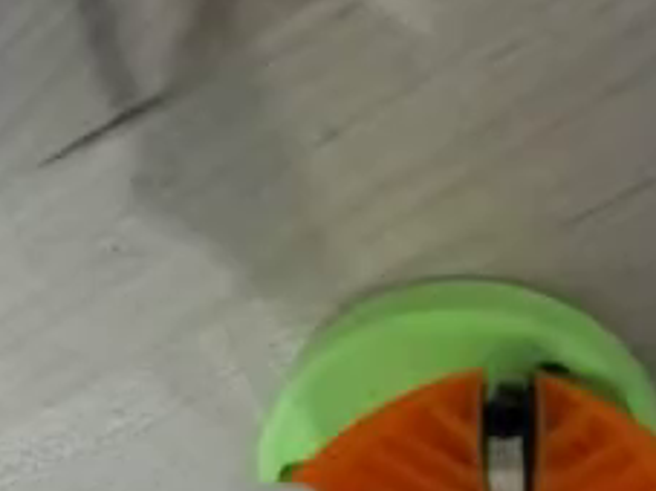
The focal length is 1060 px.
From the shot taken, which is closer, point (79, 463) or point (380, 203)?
point (380, 203)

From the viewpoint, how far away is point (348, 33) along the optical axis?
0.665 ft

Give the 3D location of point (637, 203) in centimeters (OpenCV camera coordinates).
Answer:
(6.1, -0.9, 20.3)

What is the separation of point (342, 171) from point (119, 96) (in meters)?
0.04

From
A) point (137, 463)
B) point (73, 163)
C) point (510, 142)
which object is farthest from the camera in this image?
point (137, 463)

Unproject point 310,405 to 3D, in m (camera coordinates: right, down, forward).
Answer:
(-0.003, 0.034, 0.222)

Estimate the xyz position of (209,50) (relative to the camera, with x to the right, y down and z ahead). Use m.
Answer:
(-0.022, -0.036, 0.209)

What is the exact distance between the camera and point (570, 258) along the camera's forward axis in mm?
210

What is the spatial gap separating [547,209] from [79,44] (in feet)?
0.31

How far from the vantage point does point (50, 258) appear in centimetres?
23.4

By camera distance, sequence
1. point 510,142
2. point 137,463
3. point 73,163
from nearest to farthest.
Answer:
point 510,142 < point 73,163 < point 137,463

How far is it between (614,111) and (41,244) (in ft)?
0.40

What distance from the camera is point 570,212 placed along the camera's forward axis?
0.21 m

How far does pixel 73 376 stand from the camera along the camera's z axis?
245 mm

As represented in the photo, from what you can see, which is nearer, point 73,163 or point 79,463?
point 73,163

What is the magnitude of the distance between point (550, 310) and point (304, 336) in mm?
55

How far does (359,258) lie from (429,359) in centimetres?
2.5

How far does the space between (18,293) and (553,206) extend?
0.12m

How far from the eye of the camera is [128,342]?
9.39 inches

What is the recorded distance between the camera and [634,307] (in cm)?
21.2

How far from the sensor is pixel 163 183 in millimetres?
222

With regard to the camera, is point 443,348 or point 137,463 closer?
point 443,348

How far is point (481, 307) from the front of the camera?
0.21 meters
